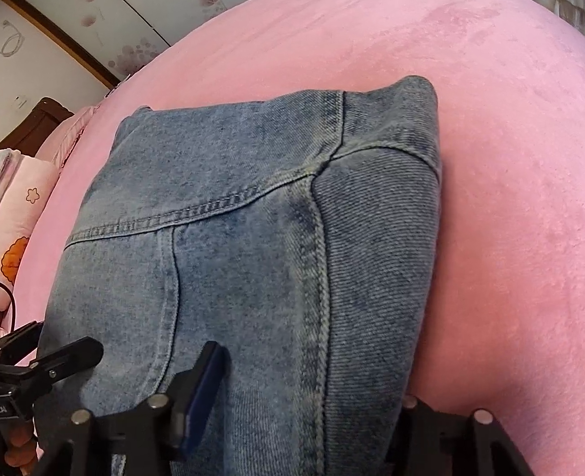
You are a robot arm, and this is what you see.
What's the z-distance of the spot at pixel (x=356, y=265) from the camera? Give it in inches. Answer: around 3.4 inches
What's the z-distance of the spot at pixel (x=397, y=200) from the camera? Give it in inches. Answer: around 3.4 inches
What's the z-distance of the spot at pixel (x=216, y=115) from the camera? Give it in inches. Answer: around 6.3 inches
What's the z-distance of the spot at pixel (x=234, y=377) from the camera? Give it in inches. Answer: around 3.6 inches
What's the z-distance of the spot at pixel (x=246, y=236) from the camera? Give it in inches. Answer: around 4.3 inches
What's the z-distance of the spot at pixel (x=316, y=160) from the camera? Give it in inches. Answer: around 4.4 inches
